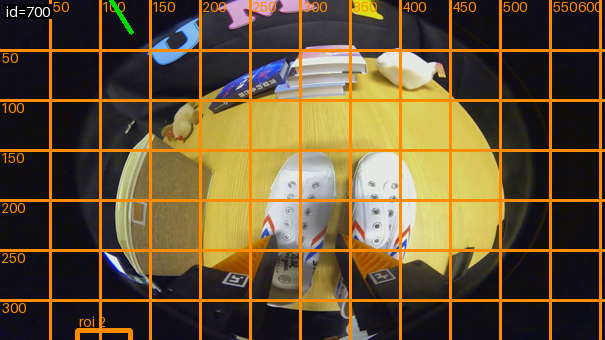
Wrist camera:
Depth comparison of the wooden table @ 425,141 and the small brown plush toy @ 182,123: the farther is the small brown plush toy.
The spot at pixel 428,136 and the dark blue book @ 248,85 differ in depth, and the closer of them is the spot at pixel 428,136.
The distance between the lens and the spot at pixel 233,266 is 8 cm.
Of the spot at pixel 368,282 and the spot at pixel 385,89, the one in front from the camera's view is the spot at pixel 368,282.
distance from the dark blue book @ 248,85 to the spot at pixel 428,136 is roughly 44 cm
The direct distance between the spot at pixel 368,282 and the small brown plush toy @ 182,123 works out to 62 cm.
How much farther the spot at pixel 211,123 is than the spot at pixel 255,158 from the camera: 11 cm.
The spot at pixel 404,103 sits 25 cm from the camera.
